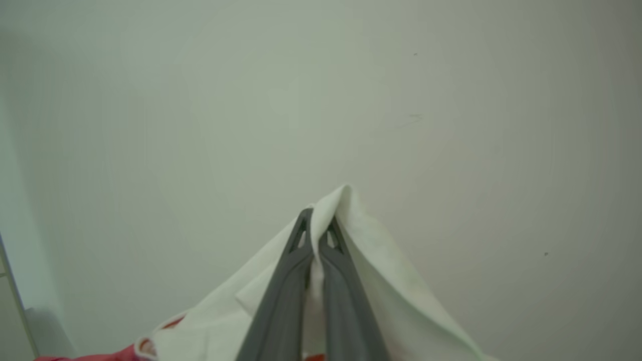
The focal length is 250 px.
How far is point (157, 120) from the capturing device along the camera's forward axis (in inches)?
18.63

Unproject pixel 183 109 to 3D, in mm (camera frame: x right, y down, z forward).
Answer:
(-257, -134, 463)

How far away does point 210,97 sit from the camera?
1.488 feet

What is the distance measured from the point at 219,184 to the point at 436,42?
45.8cm

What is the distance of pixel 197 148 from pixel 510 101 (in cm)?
54.2

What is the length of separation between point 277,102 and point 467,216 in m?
0.376

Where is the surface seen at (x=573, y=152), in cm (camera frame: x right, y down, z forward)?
(40.1, -4.4, 36.6)

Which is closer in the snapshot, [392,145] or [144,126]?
[392,145]

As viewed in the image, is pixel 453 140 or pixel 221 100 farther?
pixel 221 100

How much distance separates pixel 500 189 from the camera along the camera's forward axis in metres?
0.381

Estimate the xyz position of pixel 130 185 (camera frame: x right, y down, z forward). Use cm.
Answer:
(-39.3, 1.2, 50.2)

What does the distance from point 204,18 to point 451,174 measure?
0.522 metres

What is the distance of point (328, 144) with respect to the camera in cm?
43.1

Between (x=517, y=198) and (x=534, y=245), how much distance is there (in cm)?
8.4

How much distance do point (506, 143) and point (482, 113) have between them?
0.197ft

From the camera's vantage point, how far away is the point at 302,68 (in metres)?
0.425

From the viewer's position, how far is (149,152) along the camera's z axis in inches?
19.12

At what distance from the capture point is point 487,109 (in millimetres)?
376

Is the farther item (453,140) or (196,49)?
(196,49)

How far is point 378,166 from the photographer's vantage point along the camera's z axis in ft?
1.372

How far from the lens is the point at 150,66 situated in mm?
463
